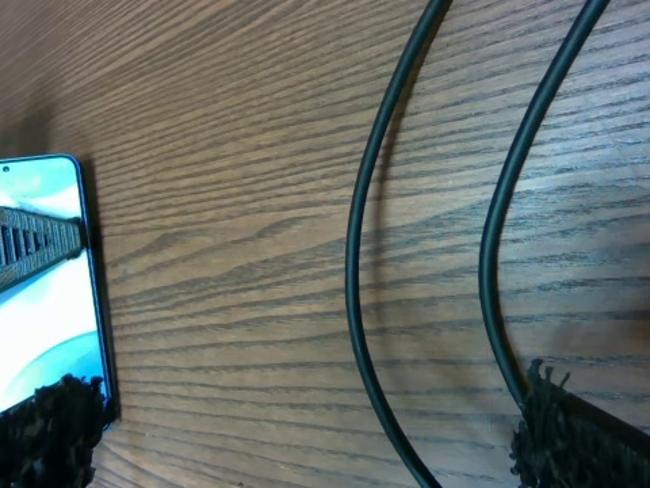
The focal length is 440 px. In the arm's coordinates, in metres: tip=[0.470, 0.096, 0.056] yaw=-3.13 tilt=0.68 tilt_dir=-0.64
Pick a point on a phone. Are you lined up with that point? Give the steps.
Phone: at (30, 338)
Going straight down, the gripper lands at: (417, 339)
Gap right in the image ≈ -0.221 m
Gap up in the image ≈ -0.027 m
Image right, in the arm's axes = (cos(yaw), sin(yaw)) = (cos(-3.13), sin(-3.13)) = (-1.000, -0.012)
Image up, in the arm's axes = (-sin(yaw), cos(yaw)) = (0.012, -1.000)
Move = gap right · image right + gap up · image up = -0.221 · (-1.000, -0.012) + (-0.027) · (0.012, -1.000) = (0.221, 0.030) m
New position = tip + move = (0.470, 0.096) + (0.221, 0.030) = (0.691, 0.126) m
Length of the move = √(0.221² + 0.030²) = 0.223 m
Lined up (within 0.02 m)? 0.223 ≥ 0.02, so no
